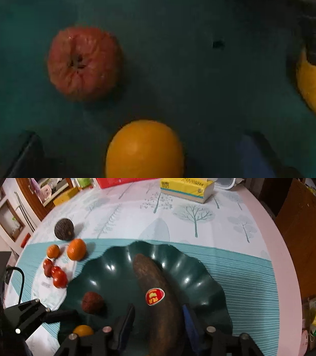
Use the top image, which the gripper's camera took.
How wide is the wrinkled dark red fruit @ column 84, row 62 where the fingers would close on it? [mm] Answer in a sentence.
For the wrinkled dark red fruit @ column 84, row 62, the width is 30 millimeters.
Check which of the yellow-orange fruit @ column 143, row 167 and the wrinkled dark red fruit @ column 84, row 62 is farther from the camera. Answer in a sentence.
Checking the yellow-orange fruit @ column 143, row 167 against the wrinkled dark red fruit @ column 84, row 62, the farther from the camera turns out to be the wrinkled dark red fruit.
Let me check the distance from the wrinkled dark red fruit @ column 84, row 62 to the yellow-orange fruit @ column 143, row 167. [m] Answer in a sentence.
Between the wrinkled dark red fruit @ column 84, row 62 and the yellow-orange fruit @ column 143, row 167, the distance is 0.046 meters.
